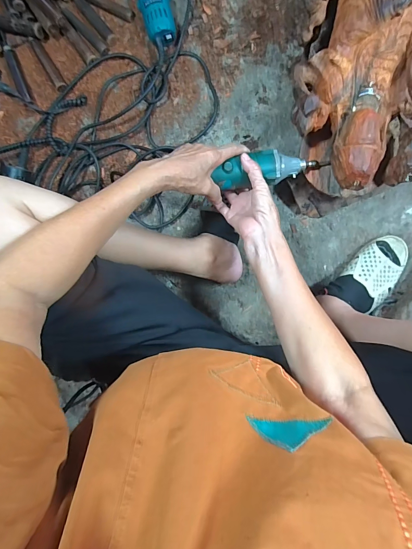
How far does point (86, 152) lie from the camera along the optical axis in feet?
2.058

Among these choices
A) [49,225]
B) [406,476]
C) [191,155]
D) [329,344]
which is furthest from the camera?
[191,155]

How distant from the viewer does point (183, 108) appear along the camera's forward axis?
0.594 meters

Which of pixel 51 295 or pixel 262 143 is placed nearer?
pixel 51 295

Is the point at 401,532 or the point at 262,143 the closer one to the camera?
the point at 401,532

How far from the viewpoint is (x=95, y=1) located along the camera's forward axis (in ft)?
1.887

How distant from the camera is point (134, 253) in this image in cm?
45.6

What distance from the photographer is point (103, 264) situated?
40.1cm

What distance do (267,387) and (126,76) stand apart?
0.619 metres

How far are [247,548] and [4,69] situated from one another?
2.799ft

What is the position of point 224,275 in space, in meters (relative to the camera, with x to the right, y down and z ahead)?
(0.034, 0.000, 0.567)

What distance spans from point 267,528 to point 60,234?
11.23 inches

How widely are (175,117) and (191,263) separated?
0.303 meters

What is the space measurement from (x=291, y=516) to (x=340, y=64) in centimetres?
50.6

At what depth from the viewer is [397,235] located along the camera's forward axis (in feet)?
1.895

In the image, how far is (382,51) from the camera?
1.293 ft

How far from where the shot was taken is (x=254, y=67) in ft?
1.849

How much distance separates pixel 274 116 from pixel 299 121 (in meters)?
0.151

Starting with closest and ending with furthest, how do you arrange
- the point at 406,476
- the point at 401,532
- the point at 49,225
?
1. the point at 401,532
2. the point at 406,476
3. the point at 49,225

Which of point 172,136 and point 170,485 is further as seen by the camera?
point 172,136

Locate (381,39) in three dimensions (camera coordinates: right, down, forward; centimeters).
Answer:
(23.1, -31.0, 39.1)

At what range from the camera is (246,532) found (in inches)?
7.09

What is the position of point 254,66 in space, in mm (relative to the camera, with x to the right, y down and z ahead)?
(93, -392, 563)
